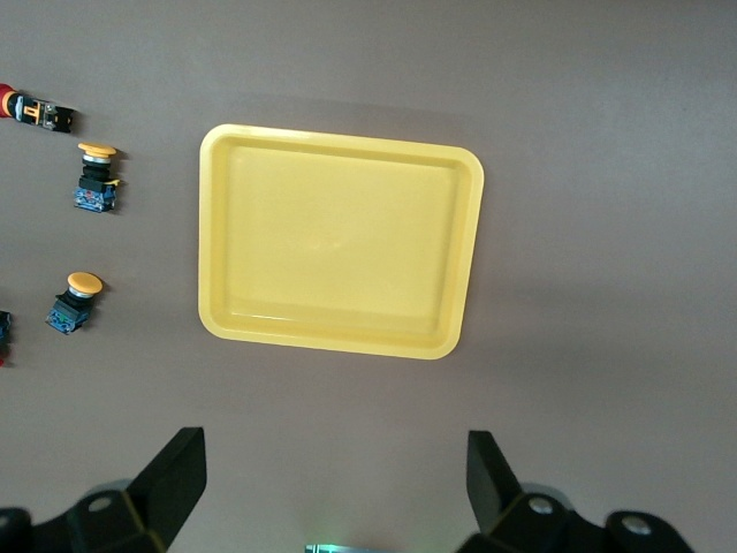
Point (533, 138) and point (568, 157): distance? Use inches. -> My estimate is 1.9 in.
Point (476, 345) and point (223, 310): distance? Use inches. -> My estimate is 13.3 in.
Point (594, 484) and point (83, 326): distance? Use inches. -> My estimate is 29.8 in.
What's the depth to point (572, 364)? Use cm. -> Around 59.8 cm.
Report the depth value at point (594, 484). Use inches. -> Around 25.3 in.
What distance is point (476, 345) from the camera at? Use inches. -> About 23.4 in from the camera.
